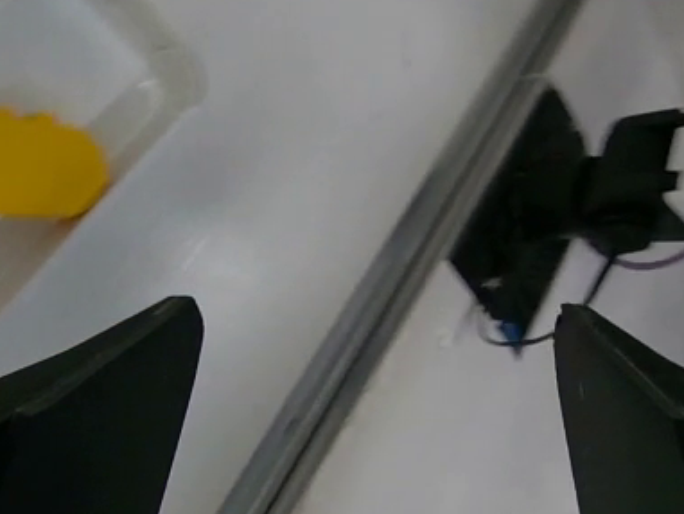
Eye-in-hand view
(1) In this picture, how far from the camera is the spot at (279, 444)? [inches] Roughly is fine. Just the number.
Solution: 17
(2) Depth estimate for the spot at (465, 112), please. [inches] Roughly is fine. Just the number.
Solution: 21
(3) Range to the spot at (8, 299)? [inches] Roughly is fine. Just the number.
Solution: 13
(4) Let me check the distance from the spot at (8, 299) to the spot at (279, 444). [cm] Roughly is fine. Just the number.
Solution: 18
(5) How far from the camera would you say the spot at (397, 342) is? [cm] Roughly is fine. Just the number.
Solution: 47
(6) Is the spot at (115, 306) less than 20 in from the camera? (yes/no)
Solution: yes
